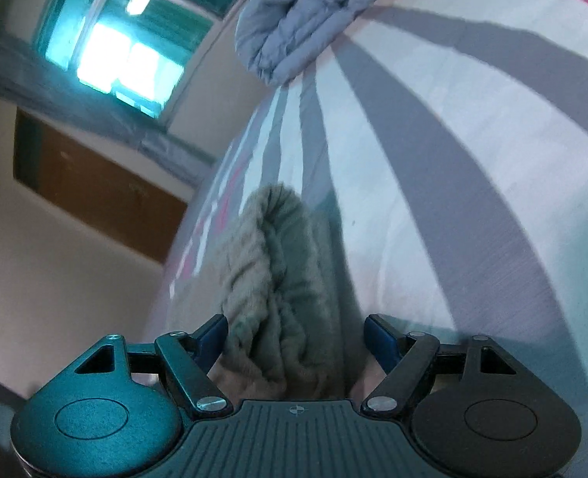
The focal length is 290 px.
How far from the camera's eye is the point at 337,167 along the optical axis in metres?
0.271

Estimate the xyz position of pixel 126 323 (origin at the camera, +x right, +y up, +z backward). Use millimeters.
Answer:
(-1426, -701, -2105)

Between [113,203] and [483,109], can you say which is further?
[113,203]

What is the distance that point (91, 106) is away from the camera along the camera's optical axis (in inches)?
56.39

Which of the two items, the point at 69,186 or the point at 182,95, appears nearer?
the point at 182,95

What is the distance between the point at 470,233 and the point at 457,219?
1.3 centimetres

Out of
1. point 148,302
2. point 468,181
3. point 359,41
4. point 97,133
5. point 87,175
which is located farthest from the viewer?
point 148,302

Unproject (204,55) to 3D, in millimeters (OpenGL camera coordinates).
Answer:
(-536, 1102, -1432)

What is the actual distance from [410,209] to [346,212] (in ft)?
0.213

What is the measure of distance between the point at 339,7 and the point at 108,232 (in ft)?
8.404

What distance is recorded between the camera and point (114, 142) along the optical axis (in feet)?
5.730

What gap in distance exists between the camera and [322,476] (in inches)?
1.45

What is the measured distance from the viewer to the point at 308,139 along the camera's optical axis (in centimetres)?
37.9

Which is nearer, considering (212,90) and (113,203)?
(212,90)

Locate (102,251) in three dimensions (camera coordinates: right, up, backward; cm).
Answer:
(-176.3, -10.0, -226.9)

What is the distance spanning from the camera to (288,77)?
72.6cm

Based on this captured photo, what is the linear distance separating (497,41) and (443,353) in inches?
9.14

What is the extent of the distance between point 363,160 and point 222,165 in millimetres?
972

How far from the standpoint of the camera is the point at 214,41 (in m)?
1.375

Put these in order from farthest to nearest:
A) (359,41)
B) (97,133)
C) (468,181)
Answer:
(97,133) > (359,41) > (468,181)

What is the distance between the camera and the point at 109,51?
4.470 ft

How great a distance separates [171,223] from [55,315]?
127.2cm

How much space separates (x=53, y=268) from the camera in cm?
182.1
